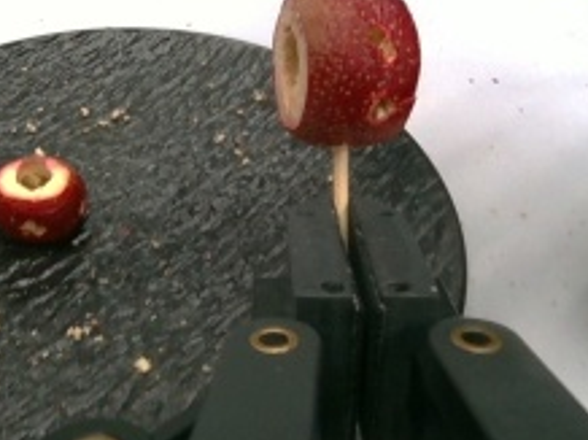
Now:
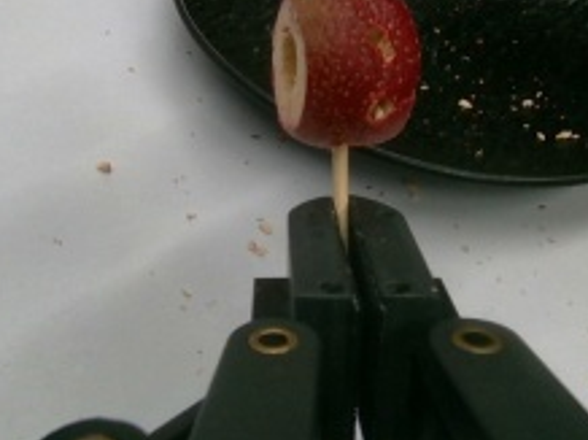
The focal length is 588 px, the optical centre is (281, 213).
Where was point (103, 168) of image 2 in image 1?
out of view
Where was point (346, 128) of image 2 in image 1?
on the gripper
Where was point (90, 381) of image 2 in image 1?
out of view
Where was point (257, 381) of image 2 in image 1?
on the gripper
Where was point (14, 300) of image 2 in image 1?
out of view
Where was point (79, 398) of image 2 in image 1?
out of view
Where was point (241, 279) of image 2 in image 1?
out of view
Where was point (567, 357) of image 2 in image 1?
out of view
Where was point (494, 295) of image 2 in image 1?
out of view
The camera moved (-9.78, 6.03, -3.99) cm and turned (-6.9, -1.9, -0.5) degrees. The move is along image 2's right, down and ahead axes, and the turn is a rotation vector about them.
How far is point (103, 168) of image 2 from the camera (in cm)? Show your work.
Same point in image 1: out of view, so can't triangulate
Estimated depth ≈ 18.2 cm
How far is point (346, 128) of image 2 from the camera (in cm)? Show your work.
Same point in image 1: it moves with the camera, so can't triangulate
Estimated depth ≈ 8.6 cm
